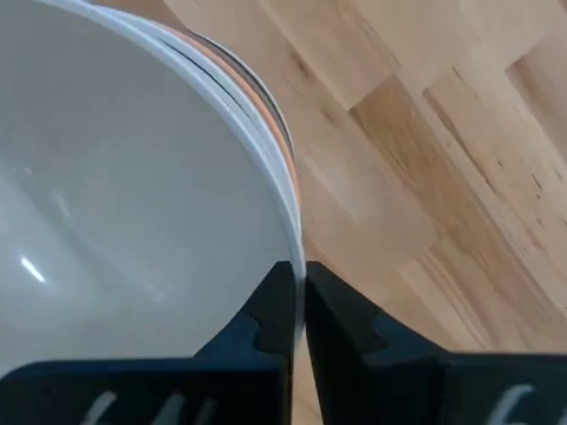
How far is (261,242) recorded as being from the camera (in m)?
0.134

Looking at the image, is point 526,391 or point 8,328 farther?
point 8,328

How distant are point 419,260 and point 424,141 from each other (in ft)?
0.299

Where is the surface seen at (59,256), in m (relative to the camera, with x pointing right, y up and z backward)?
(-0.097, -0.019, -0.160)

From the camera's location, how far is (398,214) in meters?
0.286

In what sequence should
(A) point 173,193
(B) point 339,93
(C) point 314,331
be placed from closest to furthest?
(C) point 314,331 → (A) point 173,193 → (B) point 339,93

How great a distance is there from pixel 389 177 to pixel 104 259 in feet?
0.643

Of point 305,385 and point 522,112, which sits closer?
point 522,112

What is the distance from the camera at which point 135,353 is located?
0.155 meters

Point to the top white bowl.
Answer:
[294, 255]

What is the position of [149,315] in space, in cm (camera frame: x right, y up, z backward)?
(-5.7, -4.4, -16.0)

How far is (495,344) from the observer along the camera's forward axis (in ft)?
1.054

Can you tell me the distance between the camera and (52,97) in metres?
0.130

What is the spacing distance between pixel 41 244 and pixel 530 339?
1.166 ft

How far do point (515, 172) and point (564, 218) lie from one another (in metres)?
0.053

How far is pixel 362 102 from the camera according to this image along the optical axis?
0.852 ft

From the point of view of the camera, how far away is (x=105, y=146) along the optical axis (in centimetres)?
14.2

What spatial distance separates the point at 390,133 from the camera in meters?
0.266
